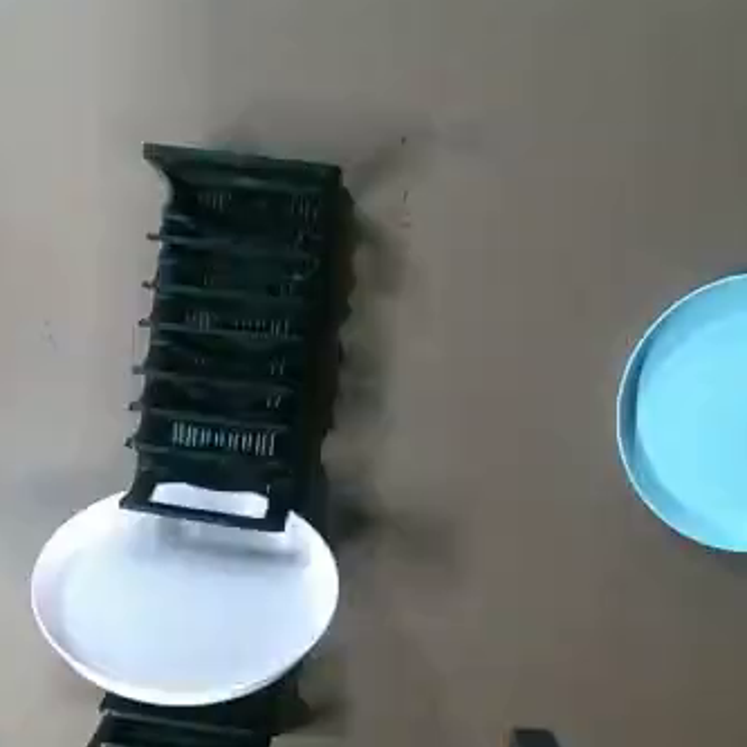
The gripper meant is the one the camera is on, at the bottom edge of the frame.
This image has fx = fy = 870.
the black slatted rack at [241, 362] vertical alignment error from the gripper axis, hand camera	2.0 inches up
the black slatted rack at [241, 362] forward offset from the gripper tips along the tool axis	16.5 inches
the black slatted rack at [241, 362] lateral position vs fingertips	1.4 inches left
